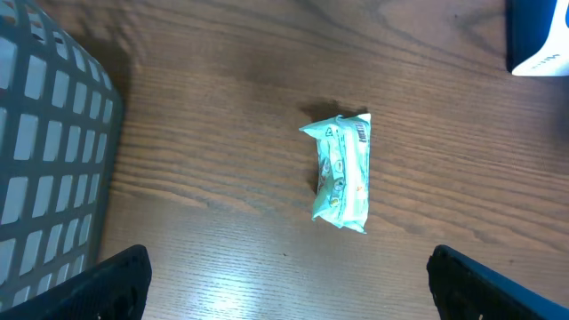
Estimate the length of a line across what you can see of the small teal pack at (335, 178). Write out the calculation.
Actual size ≈ 10.6 cm
Opposite edges: (335, 117), (335, 224)
Size in pixels = 224 − 117 = 107 px
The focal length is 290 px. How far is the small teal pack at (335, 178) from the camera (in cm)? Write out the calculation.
Distance from the camera = focal length × actual size / size in pixels = 290 × 10.6 / 107 = 28.7 cm
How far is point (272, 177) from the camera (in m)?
0.317
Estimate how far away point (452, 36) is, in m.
0.339
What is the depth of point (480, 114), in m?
0.335
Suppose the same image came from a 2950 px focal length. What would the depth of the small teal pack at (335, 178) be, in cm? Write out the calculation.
Distance from the camera = focal length × actual size / size in pixels = 2950 × 10.6 / 107 = 292.2 cm
